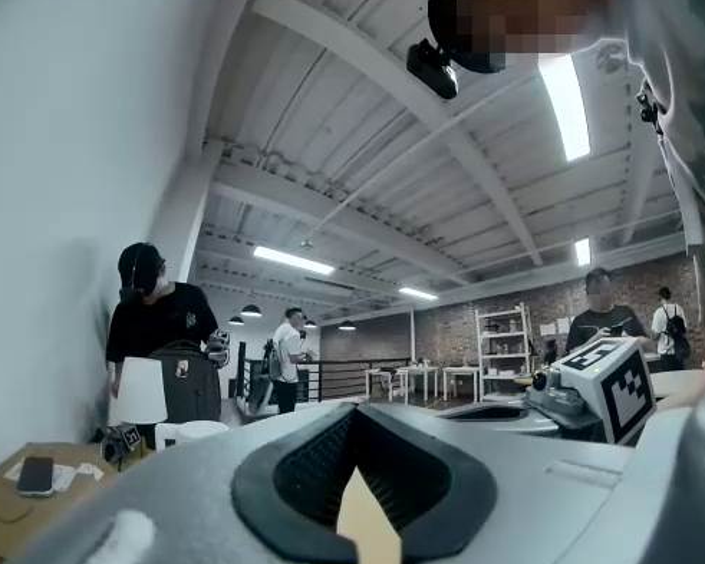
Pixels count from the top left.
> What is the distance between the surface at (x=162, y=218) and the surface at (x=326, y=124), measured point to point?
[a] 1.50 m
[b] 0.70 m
[a]
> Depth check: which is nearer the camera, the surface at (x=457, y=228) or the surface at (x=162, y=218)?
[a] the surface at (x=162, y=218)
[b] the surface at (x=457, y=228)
[a]
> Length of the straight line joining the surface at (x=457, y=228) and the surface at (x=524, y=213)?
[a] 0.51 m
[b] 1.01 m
[b]
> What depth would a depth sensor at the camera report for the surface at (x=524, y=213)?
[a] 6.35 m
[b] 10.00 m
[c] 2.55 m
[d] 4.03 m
[c]
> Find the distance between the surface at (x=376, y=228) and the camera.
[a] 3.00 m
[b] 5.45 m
[a]
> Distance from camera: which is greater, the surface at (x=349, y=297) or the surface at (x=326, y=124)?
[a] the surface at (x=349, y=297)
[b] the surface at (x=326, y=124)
[a]
